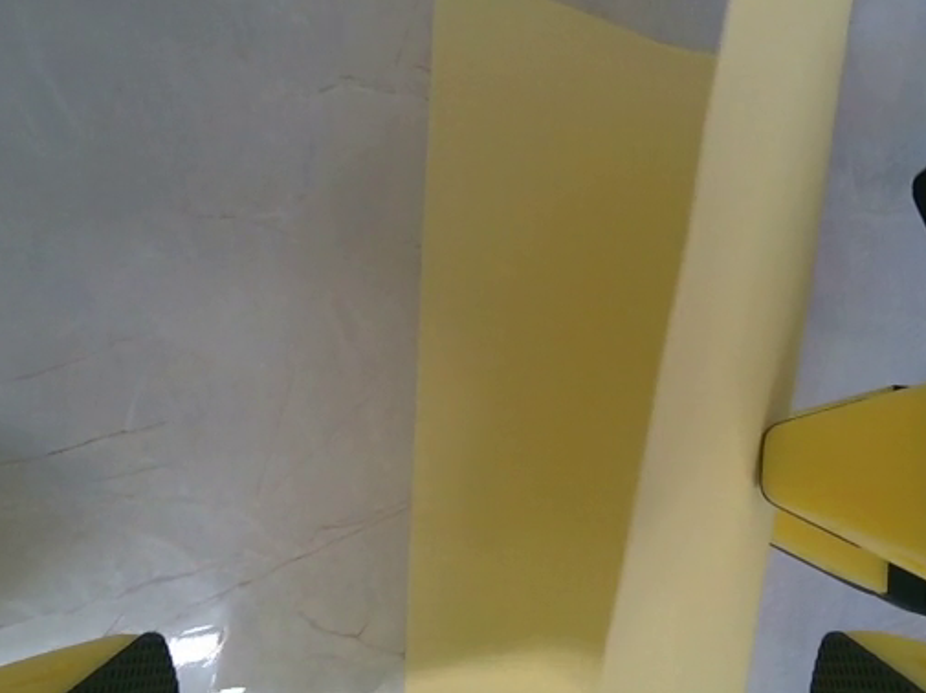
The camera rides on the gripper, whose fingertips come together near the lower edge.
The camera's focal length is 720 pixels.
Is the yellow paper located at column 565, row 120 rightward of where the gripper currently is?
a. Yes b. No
a. Yes
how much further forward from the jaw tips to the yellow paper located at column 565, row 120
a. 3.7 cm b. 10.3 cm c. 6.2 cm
b. 10.3 cm
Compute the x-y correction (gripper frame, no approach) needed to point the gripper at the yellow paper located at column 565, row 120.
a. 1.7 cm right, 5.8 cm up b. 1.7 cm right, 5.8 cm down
a. 1.7 cm right, 5.8 cm up
